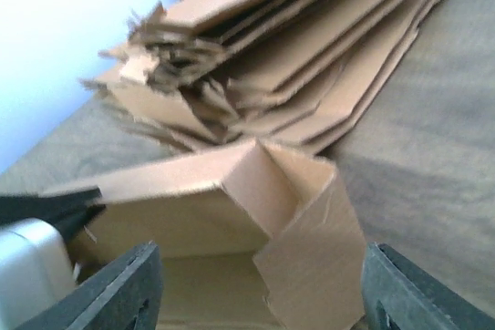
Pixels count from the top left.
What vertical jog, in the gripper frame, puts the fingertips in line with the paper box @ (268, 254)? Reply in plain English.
Move the gripper 28 mm down.

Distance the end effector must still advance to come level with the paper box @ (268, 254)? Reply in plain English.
Close to 33 mm.

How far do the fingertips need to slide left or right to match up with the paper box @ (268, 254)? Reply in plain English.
About 3 mm to the right.

